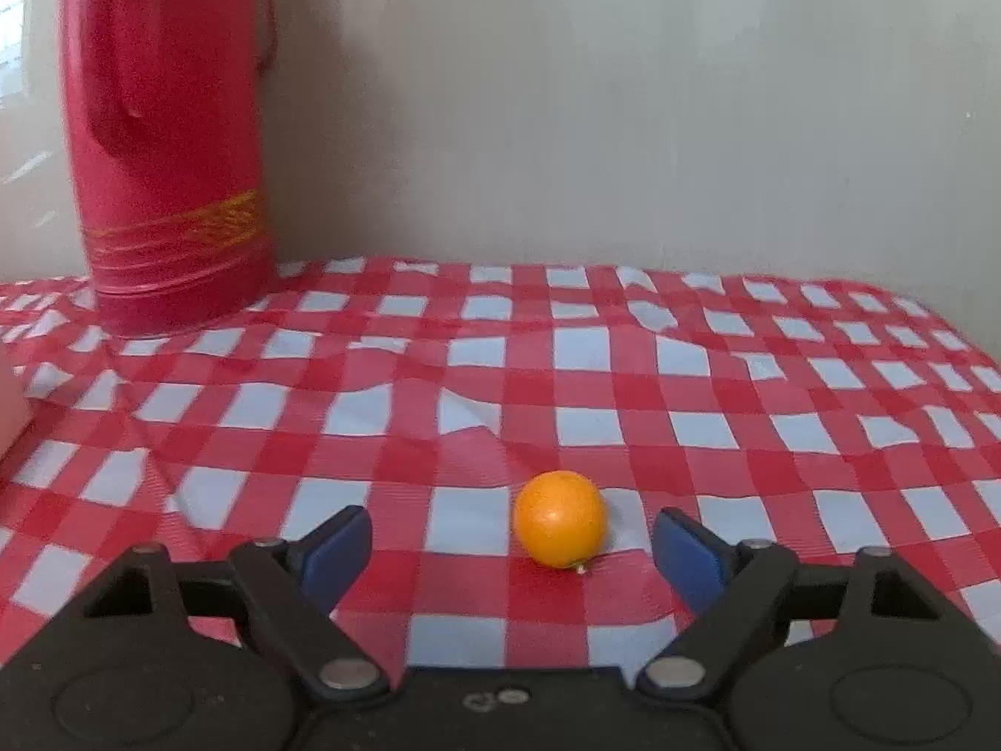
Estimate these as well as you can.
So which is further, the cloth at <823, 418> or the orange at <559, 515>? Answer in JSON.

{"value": "cloth"}

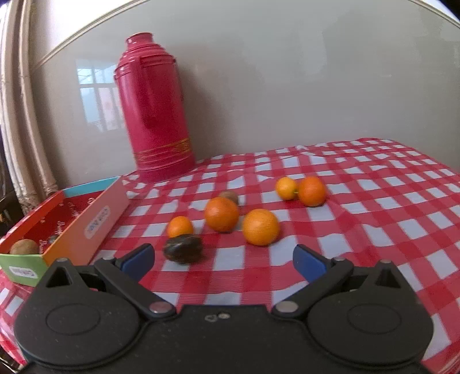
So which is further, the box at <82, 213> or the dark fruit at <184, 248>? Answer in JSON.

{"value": "box"}

